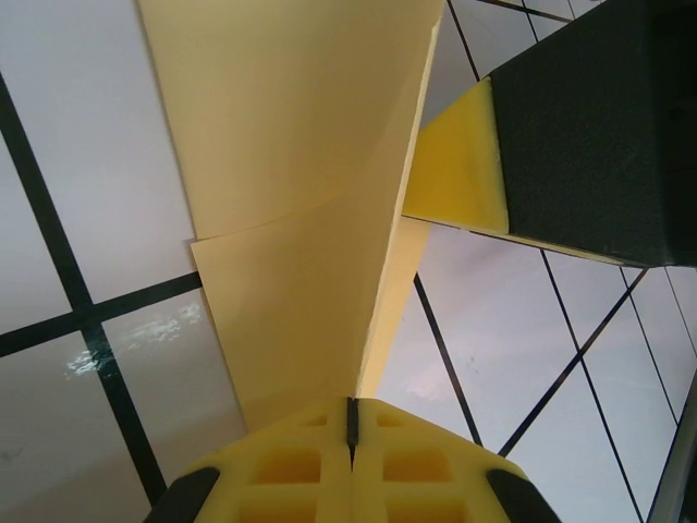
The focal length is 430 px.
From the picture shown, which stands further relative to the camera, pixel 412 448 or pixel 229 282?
pixel 229 282

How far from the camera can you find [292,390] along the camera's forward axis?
0.110 meters

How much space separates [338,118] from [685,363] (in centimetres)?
35.7

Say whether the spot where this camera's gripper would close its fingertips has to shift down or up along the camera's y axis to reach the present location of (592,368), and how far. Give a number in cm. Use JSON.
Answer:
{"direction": "down", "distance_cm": 2.2}

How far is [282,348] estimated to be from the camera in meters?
0.112

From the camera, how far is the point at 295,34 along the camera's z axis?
13.3 cm

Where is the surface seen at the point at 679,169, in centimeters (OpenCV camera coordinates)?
(7.2, -2.0, 9.2)

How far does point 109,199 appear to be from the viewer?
95mm

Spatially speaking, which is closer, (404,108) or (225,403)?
(225,403)

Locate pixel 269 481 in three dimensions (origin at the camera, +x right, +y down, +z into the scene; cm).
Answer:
(-1.3, 3.6, 7.1)

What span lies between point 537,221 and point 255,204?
0.234ft

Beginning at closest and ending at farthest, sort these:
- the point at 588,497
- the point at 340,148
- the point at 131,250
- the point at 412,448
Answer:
the point at 412,448 < the point at 131,250 < the point at 340,148 < the point at 588,497

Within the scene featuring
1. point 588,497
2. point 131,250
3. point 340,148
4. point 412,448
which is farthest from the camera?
point 588,497

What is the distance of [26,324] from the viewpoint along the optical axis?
0.081 meters

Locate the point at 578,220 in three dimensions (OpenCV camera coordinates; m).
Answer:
(0.051, -0.010, 0.094)

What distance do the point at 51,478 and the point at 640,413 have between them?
0.296m

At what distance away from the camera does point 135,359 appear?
0.301ft

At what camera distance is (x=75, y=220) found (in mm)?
90

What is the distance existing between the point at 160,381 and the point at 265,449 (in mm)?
37

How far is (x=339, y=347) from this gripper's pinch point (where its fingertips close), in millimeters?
25

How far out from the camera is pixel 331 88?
0.439 ft

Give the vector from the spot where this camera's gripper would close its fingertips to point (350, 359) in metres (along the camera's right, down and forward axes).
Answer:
(0.000, -0.009, 0.021)

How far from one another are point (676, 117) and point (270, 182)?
0.098 m

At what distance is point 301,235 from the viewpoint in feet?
0.398

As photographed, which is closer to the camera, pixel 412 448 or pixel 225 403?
pixel 412 448

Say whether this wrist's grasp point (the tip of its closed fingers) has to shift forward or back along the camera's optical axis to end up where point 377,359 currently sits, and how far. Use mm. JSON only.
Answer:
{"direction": "forward", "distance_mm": 41}

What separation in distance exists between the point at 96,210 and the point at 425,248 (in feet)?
0.355
